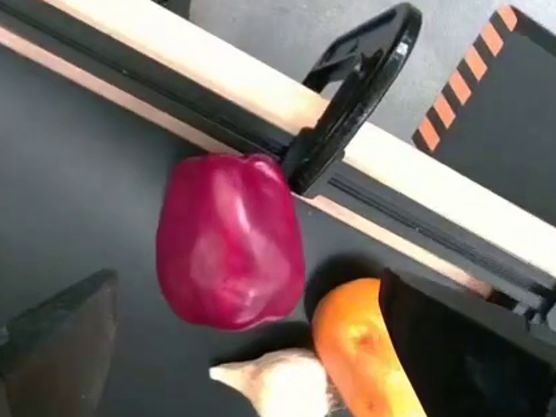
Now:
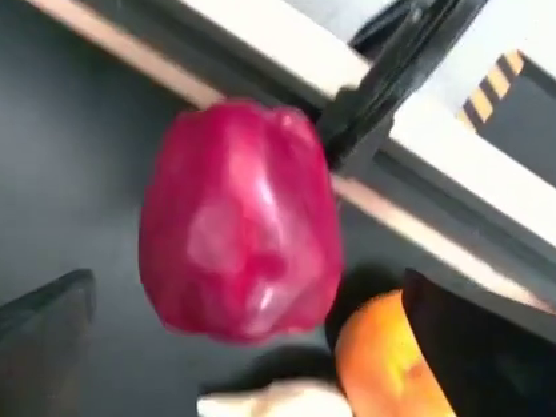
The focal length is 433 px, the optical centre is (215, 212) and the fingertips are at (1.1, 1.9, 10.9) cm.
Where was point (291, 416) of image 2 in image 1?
[279, 377]
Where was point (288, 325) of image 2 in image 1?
[267, 317]
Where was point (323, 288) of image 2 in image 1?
[292, 289]
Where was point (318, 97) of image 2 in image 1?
[284, 137]
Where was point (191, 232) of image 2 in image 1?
[191, 256]
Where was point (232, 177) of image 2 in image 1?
[218, 215]
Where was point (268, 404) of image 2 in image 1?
[262, 368]
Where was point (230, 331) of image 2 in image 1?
[224, 323]
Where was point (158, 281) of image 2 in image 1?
[170, 287]
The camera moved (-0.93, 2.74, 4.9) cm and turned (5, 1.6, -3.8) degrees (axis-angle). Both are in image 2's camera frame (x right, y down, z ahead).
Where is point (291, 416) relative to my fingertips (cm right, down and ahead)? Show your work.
Match in image 1: (279, 377)
Lens distortion: small
Without the rotation = (279, 377) rotated by (-5, -1.6, 3.8) degrees = (256, 425)
Shift in x = 256 - 291 = -35 px
Pixels from centre = 256 - 215 = 41 px
Depth = (focal length × move right - pixels from centre × move ahead) / shift = (433 × (-0.93) - 41 × 4.9) / (-35) = (-402.69 - 200.9) / (-35) = -603.59 / (-35) = 17.2 cm
Right of the camera = (x - centre x) × depth / focal length = (291 - 215) × 17.2 / 433 = 3.0 cm
Down from the camera = (y - centre y) × depth / focal length = (416 - 212) × 17.2 / 433 = 8.1 cm
From the fingertips = (right, down, depth) - fingertips = (3.0, 8.1, 17.2) - (1.1, 1.9, 10.9) = (1.9, 6.2, 6.3) cm
Would closing now pinch that exact spot? no
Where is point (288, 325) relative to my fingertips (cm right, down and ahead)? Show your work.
Match in image 1: (267, 317)
Lens distortion: small
Without the rotation = (267, 317) rotated by (-5, -1.6, 3.8) degrees = (247, 361)
Shift in x = 247 - 288 = -41 px
Pixels from centre = 247 - 215 = 32 px
Depth = (focal length × move right - pixels from centre × move ahead) / shift = (433 × (-0.93) - 32 × 4.9) / (-41) = (-402.69 - 156.8) / (-41) = -559.49 / (-41) = 13.6 cm
Right of the camera = (x - centre x) × depth / focal length = (288 - 215) × 13.6 / 433 = 2.3 cm
Down from the camera = (y - centre y) × depth / focal length = (325 - 212) × 13.6 / 433 = 3.5 cm
From the fingertips = (right, down, depth) - fingertips = (2.3, 3.5, 13.6) - (1.1, 1.9, 10.9) = (1.2, 1.6, 2.7) cm
Would closing now pinch that exact spot? no
